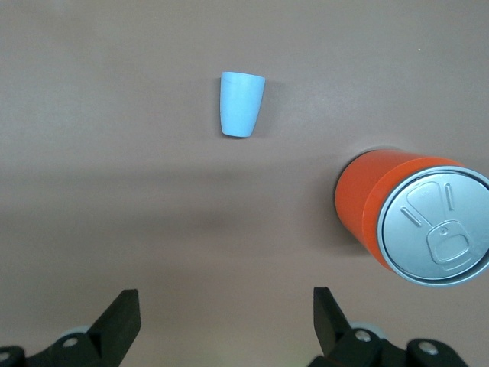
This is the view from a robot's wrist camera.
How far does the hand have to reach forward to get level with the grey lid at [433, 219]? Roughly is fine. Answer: About 21 cm.
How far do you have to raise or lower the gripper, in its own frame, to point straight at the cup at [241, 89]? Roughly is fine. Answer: 18 cm up.
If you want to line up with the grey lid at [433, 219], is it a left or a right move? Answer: Right.
